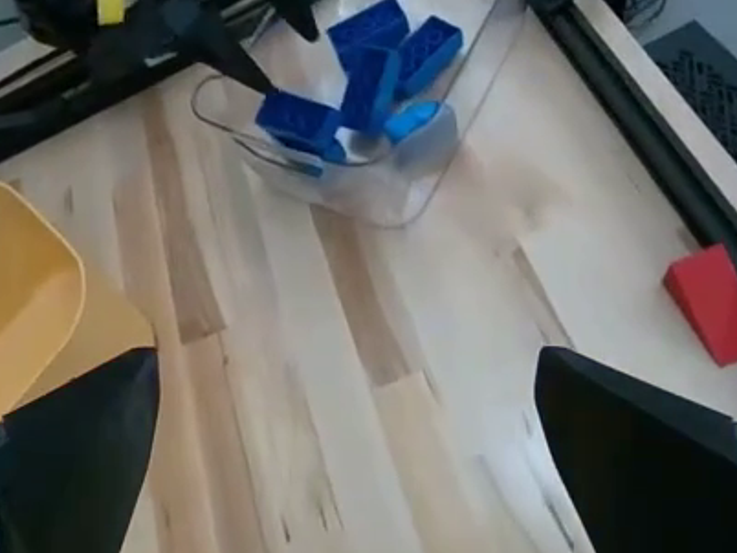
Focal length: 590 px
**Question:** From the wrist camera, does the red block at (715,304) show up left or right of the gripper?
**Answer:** Right

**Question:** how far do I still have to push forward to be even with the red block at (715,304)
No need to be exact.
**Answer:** About 8 in

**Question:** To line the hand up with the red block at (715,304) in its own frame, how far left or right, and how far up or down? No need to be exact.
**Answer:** 9 in right and 3 in down

